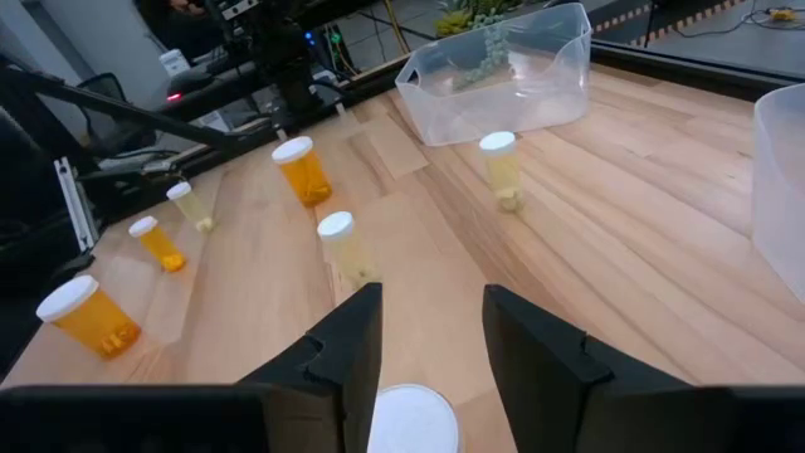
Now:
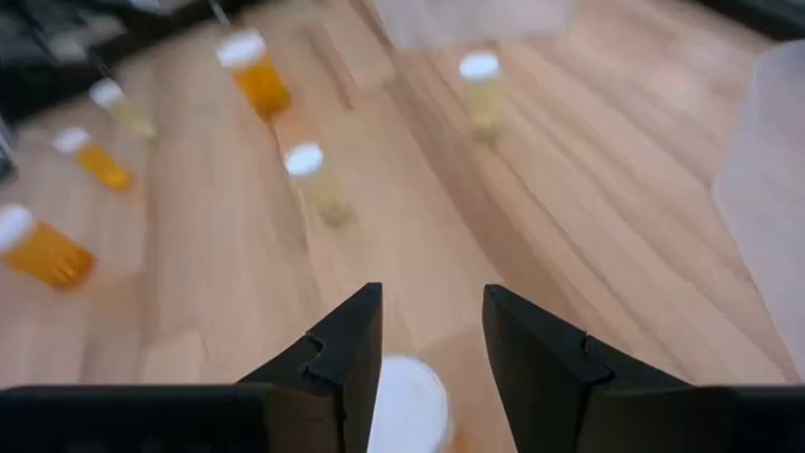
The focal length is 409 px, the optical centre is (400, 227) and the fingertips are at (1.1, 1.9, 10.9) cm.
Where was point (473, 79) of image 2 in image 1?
[490, 151]
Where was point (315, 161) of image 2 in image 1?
[343, 225]
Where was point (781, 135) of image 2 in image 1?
out of view
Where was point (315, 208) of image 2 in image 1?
[344, 274]
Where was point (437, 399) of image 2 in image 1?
[447, 424]
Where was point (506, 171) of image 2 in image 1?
[531, 237]
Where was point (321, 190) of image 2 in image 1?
[350, 257]
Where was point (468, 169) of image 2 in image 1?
[493, 236]
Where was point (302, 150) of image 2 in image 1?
[333, 216]
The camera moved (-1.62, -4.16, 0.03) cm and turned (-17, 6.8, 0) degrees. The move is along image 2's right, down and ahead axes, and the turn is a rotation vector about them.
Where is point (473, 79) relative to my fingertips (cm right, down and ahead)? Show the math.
Match in image 1: (490, 151)
Lens distortion: small
With the camera's turn undone = (490, 151) rotated by (17, -6.8, 0) degrees = (447, 17)
Parallax in y = 17 - 79 = -62 px
Pixels from centre = 17 - 227 = -210 px
Depth = (focal length · move down - pixels from centre · move ahead) / parallax = (409 · (-4.16) - (-210) · 0.03) / (-62) = (-1701.44 - (-6.3)) / (-62) = -1695.14 / (-62) = 27.3 cm
Right of the camera = (x - centre x) · depth / focal length = (473 - 400) · 27.3 / 409 = 4.9 cm
Down from the camera = (y - centre y) · depth / focal length = (79 - 227) · 27.3 / 409 = -9.9 cm
Offset = (right, down, depth) - fingertips = (4.9, -9.9, 27.3) - (1.1, 1.9, 10.9) = (3.8, -11.8, 16.4) cm
Would closing now pinch that exact spot? no
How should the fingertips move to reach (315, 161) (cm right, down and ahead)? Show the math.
Match in image 1: (343, 225)
Lens distortion: small
With the camera's turn undone = (343, 225) rotated by (17, -6.8, 0) degrees = (288, 98)
Parallax in y = 98 - 161 = -63 px
Pixels from centre = 98 - 227 = -129 px
Depth = (focal length · move down - pixels from centre · move ahead) / parallax = (409 · (-4.16) - (-129) · 0.03) / (-63) = (-1701.44 - (-3.87)) / (-63) = -1697.57 / (-63) = 26.9 cm
Right of the camera = (x - centre x) · depth / focal length = (315 - 400) · 26.9 / 409 = -5.6 cm
Down from the camera = (y - centre y) · depth / focal length = (161 - 227) · 26.9 / 409 = -4.3 cm
Offset = (right, down, depth) - fingertips = (-5.6, -4.3, 26.9) - (1.1, 1.9, 10.9) = (-6.7, -6.2, 16.0) cm
Would closing now pinch that exact spot? no
